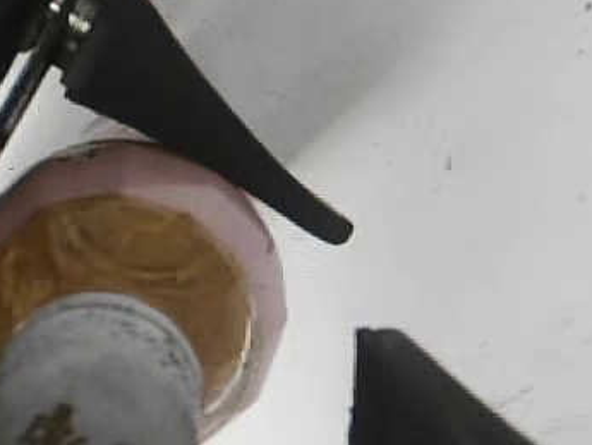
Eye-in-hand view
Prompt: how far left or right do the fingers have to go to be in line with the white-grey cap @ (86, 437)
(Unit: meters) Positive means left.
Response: +0.011

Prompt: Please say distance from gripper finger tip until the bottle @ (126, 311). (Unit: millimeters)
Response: 18

